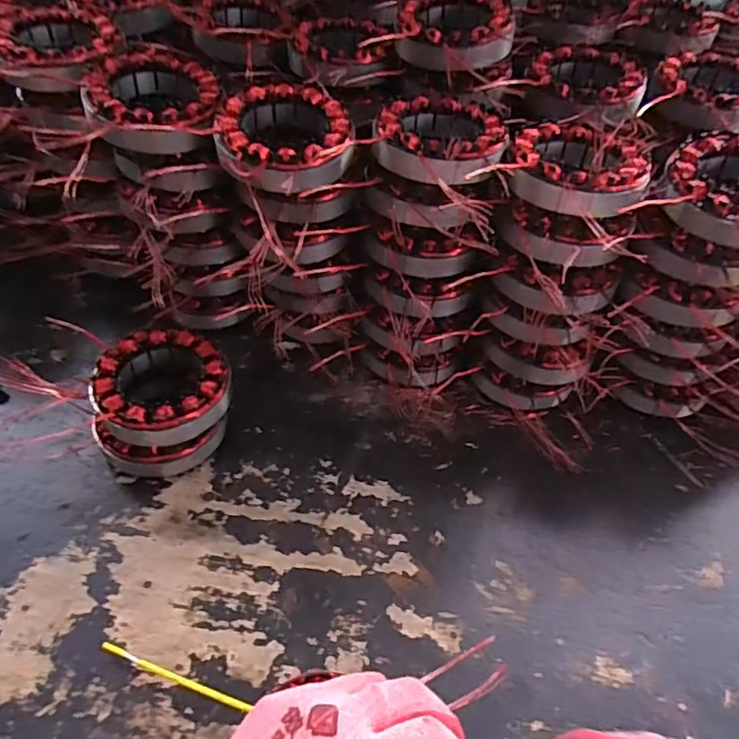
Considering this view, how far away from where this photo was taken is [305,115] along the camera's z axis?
0.388 metres

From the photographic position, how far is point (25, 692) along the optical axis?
1.002ft

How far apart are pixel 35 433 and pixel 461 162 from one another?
0.349 metres

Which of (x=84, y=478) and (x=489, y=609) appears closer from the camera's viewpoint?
(x=489, y=609)

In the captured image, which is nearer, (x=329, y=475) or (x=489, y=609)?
(x=489, y=609)

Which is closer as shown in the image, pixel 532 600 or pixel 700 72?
pixel 532 600

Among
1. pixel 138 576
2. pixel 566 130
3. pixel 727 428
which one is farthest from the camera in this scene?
pixel 727 428

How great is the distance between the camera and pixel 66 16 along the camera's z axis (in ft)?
1.359

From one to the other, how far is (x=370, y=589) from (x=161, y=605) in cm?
12.5

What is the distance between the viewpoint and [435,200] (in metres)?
0.365

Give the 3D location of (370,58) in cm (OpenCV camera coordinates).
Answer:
(0.1, -23.9, 44.0)

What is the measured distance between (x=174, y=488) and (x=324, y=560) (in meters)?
0.115

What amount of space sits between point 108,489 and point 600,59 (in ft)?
1.609

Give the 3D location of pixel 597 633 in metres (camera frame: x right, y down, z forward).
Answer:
(0.140, 0.161, 0.350)

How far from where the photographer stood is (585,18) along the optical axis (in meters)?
0.515

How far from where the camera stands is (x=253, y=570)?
0.360m

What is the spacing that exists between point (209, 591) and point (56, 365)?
0.229m

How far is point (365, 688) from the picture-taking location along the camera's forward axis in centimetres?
25.3

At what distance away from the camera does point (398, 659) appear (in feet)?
1.084

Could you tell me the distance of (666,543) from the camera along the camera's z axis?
1.287ft

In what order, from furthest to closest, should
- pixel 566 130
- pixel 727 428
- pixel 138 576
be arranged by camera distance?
pixel 727 428
pixel 566 130
pixel 138 576

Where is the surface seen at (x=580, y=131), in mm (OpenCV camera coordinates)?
(143, -162, 389)

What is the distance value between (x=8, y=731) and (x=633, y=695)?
1.102ft
